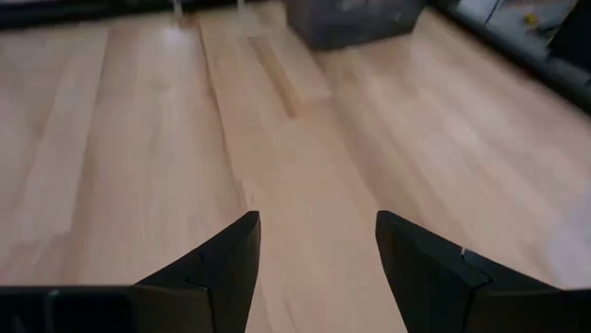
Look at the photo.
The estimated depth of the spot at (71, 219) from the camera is 25.0cm.
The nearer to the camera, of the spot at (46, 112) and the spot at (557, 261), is the spot at (557, 261).
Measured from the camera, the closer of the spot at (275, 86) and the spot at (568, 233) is the spot at (568, 233).
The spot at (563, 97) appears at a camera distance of 35.9cm.
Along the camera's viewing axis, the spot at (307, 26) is 41.7cm out.
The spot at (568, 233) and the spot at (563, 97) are 20.0cm apart.
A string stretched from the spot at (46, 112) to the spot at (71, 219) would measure 16.8cm.
